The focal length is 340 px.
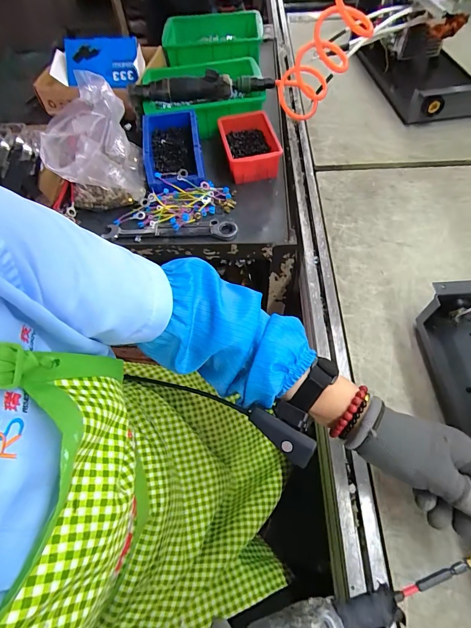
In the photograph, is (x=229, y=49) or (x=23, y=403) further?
(x=229, y=49)

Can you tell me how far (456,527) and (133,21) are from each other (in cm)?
223.8

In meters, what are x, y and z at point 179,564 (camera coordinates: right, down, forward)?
(-0.069, 0.306, 0.411)

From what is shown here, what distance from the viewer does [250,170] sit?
60.8cm

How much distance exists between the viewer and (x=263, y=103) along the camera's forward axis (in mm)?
658

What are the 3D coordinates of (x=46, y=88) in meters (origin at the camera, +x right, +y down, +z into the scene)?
(-0.405, -0.482, 0.723)

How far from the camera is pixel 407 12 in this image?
2.164 ft

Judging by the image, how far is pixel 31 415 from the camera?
217 mm

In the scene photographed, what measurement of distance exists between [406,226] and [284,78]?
374 millimetres

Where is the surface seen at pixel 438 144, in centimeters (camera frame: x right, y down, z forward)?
(41.9, -34.9, 69.5)

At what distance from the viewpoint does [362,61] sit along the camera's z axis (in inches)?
32.36

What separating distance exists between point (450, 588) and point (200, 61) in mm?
963

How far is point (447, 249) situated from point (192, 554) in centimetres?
58.2

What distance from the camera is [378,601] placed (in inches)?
10.26

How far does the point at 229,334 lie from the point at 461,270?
0.417 metres

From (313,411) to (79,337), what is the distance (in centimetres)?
22.7

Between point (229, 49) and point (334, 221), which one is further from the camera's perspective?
point (229, 49)

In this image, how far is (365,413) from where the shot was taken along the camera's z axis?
12.47 inches

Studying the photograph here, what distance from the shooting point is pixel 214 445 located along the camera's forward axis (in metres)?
0.530

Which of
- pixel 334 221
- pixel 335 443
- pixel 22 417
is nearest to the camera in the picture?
pixel 22 417

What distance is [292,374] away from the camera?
333 mm

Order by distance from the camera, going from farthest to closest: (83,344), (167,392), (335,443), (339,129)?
(339,129)
(167,392)
(335,443)
(83,344)

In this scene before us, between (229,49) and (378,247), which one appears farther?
(229,49)
